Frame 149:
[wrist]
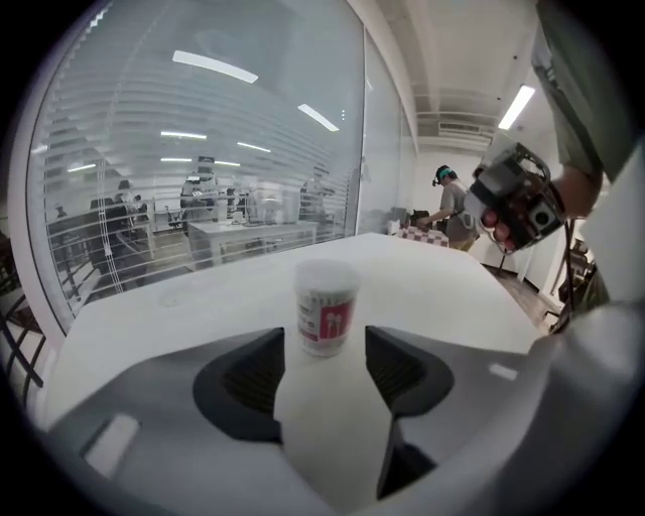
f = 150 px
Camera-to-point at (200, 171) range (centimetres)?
about 23.1 centimeters
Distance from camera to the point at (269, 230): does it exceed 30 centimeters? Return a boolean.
true
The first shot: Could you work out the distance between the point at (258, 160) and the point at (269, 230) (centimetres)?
about 18.5 centimeters
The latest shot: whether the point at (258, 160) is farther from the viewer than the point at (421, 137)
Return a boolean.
false
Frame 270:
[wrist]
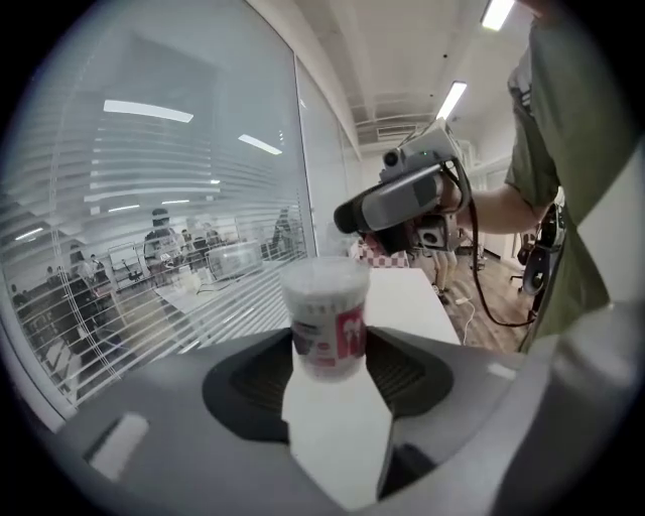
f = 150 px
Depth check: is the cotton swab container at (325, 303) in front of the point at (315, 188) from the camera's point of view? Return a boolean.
true
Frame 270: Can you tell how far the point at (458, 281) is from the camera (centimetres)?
about 204.4 centimeters
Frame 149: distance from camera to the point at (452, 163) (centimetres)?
about 233.8 centimeters
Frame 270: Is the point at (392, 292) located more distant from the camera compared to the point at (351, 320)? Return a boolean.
true
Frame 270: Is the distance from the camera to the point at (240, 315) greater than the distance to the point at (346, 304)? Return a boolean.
true
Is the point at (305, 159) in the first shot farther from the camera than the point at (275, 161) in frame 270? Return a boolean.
false
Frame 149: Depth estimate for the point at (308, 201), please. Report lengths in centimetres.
about 49.9 centimeters
